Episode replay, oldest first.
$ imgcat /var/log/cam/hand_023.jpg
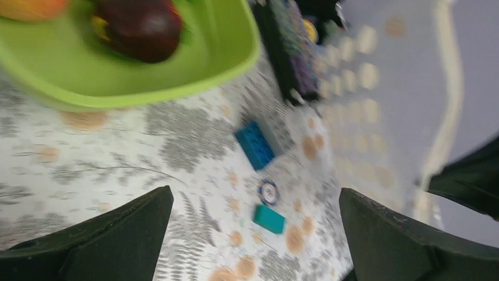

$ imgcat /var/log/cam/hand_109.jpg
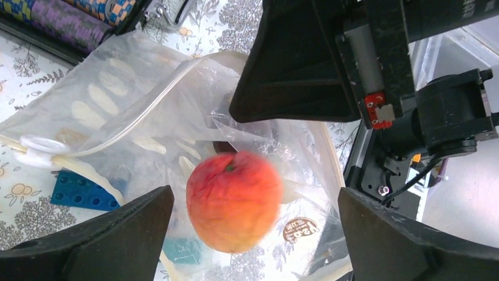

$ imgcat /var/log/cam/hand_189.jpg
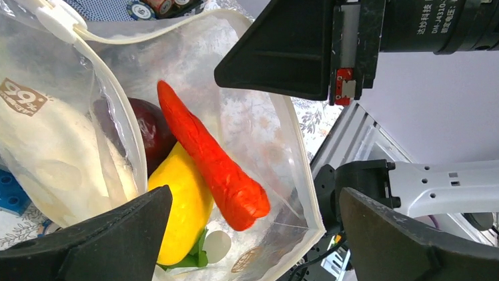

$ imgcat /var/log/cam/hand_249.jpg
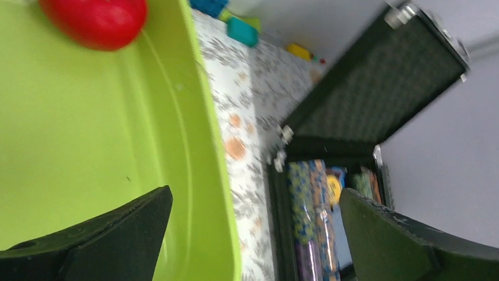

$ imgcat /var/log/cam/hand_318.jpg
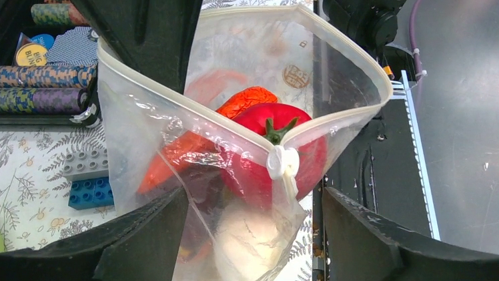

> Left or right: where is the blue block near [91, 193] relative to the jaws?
Left
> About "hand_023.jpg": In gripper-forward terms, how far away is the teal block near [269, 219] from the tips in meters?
0.108 meters
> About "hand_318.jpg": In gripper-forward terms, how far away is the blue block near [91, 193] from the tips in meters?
0.114 meters
